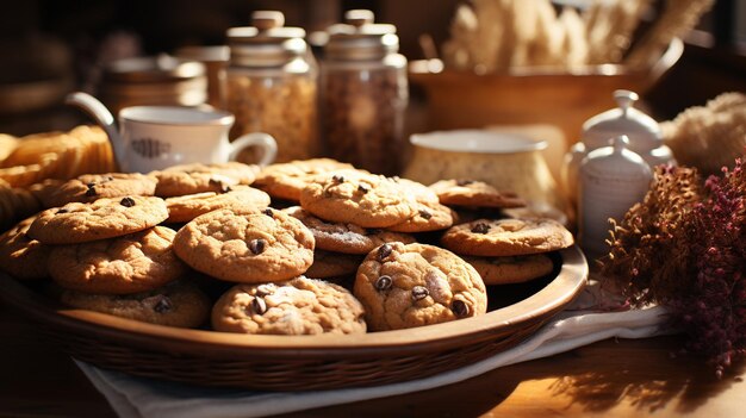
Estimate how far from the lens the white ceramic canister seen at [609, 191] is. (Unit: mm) 939 millimetres.
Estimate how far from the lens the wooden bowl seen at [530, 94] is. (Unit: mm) 1206 millimetres.
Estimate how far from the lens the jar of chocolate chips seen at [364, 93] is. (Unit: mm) 1087 millimetres.
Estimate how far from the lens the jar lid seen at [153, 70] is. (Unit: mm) 1212 millimetres.
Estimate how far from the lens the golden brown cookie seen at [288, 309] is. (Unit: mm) 770 millimetres.
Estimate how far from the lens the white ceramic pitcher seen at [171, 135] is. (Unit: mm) 989 millimetres.
